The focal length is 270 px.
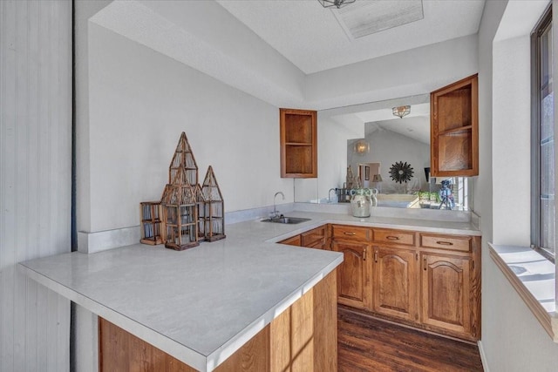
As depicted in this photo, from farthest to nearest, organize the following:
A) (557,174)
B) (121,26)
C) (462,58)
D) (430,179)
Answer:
(430,179), (462,58), (121,26), (557,174)

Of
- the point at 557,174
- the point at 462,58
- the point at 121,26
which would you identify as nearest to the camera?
the point at 557,174

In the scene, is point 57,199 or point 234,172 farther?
point 234,172

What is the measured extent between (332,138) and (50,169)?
2763 mm

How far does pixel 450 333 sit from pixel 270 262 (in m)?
1.91

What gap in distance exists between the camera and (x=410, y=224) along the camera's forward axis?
249cm

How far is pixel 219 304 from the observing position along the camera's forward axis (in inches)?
35.3

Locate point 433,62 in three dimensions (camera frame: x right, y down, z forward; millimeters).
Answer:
(1369, -1095, 2359)

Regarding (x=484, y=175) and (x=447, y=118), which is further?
(x=447, y=118)

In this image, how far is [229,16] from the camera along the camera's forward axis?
1929mm

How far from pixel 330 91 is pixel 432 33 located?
3.27 feet

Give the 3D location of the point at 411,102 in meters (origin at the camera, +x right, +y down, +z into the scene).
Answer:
(1.40, -0.88, 2.80)

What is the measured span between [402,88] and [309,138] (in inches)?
47.3

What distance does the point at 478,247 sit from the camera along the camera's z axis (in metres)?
2.12

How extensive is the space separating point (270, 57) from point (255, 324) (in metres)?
2.25

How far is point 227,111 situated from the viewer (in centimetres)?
249

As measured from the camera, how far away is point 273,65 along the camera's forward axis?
2.45m

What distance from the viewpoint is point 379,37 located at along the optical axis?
2293 mm

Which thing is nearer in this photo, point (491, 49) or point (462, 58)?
point (491, 49)

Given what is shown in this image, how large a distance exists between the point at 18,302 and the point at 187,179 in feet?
3.46

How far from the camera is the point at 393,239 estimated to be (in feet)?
8.18

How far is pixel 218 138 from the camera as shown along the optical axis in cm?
239

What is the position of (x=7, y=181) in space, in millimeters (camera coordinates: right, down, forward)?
(-1320, -21, 1296)
